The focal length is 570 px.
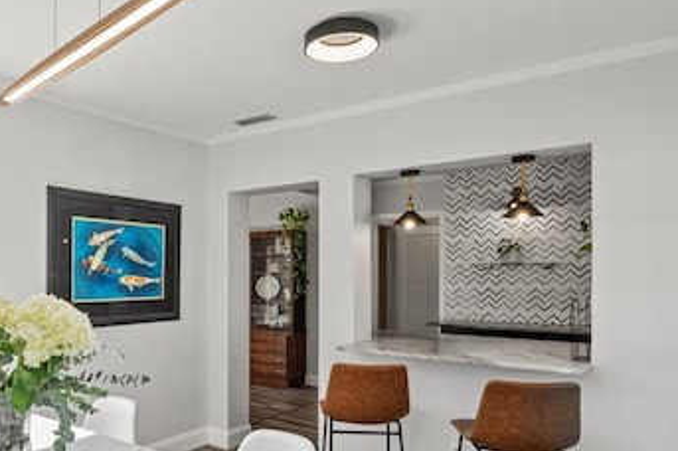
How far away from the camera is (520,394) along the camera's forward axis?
9.06 ft

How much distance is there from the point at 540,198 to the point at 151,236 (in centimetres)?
381

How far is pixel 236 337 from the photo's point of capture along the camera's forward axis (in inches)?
186

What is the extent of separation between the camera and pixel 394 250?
282 inches

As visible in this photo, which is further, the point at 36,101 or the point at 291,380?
the point at 291,380

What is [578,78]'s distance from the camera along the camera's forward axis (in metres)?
3.44

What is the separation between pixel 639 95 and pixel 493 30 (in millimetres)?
881

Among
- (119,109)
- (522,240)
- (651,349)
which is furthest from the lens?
(522,240)

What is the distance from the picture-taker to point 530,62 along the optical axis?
3440 mm

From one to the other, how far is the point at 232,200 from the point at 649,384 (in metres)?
3.05

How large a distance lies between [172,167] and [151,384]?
1715mm

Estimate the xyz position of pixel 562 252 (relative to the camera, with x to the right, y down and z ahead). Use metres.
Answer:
(2.04, 0.28, 5.86)

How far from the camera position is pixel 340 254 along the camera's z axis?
13.3 ft

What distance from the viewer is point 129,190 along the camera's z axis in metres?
4.03

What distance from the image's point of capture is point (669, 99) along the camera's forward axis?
3.23 m

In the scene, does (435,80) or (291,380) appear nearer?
(435,80)

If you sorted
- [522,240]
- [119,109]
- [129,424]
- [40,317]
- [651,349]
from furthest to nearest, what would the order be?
[522,240] → [119,109] → [651,349] → [129,424] → [40,317]

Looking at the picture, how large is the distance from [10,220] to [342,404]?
7.40 ft

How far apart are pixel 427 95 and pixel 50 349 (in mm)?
2943

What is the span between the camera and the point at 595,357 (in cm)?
329

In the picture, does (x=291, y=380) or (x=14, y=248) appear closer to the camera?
(x=14, y=248)

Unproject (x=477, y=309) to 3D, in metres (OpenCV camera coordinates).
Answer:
(1.36, 0.89, 6.17)

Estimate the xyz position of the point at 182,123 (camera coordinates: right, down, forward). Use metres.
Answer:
(-1.20, -0.77, 4.27)
